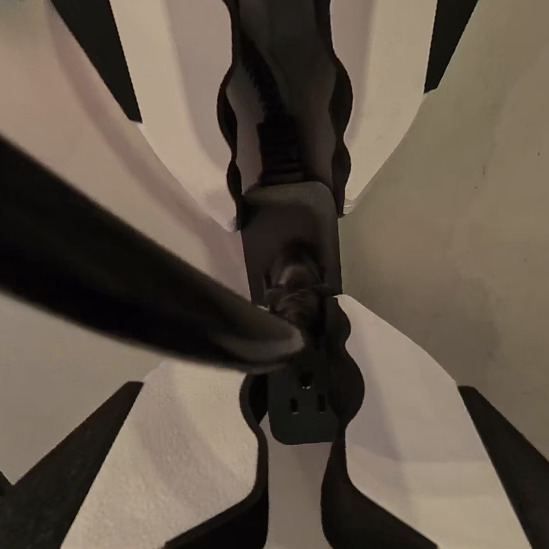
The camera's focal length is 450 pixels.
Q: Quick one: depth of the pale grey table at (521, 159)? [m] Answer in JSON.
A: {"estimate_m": 0.188}
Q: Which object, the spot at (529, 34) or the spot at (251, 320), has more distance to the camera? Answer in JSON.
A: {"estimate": "spot at (529, 34)"}
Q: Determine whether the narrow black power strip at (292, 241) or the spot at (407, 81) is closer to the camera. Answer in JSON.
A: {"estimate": "spot at (407, 81)"}
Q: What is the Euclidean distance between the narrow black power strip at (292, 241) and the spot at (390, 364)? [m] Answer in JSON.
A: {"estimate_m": 0.085}
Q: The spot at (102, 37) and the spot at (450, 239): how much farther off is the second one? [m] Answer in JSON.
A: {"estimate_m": 0.081}
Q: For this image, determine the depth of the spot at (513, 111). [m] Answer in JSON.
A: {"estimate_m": 0.184}
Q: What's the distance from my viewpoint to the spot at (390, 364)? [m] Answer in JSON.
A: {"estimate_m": 0.097}
